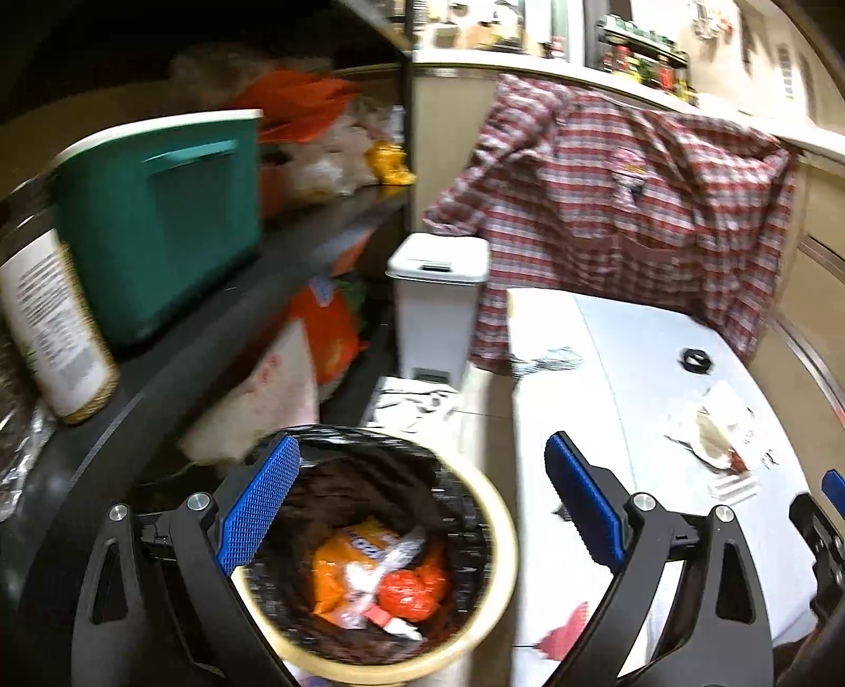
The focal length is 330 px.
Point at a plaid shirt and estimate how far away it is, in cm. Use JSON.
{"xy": [591, 194], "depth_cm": 65.4}
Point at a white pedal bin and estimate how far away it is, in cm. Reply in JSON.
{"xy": [438, 275], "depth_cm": 60.2}
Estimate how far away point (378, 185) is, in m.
0.71
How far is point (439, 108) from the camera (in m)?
0.63
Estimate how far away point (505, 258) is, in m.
0.77
